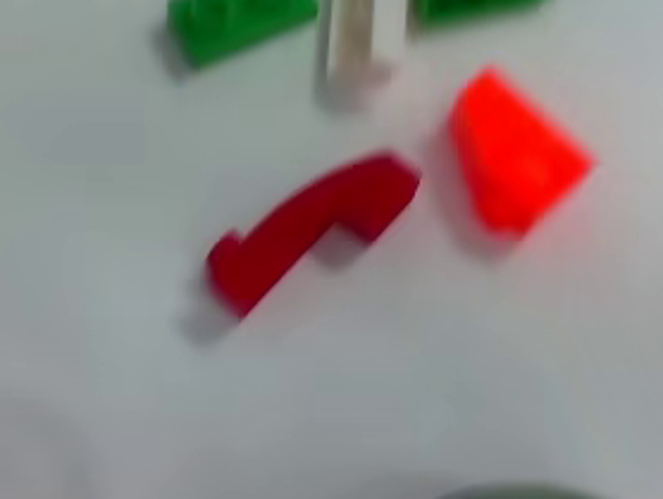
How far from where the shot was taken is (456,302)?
1.037 feet

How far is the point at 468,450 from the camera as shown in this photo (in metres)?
0.306

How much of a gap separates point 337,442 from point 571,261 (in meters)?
0.065

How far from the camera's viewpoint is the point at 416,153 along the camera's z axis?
1.071 ft

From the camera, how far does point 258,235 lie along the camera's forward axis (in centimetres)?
30.6

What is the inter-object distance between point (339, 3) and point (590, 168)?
6.7cm

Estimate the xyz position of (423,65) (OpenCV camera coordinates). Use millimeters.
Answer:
(21, -42, 334)

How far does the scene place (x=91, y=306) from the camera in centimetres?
31.0

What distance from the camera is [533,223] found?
311mm

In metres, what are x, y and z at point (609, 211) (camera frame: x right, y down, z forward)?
(0.061, -0.009, 0.325)

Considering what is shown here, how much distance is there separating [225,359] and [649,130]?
4.29 inches

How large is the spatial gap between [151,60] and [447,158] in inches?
2.79

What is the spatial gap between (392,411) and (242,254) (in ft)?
0.148

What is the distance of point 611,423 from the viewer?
31.0 cm

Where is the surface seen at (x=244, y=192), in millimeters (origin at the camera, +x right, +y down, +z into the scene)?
(-19, -13, 320)

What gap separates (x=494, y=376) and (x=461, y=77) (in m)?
0.069

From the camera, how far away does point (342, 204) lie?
0.309 m

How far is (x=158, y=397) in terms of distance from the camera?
0.305 m
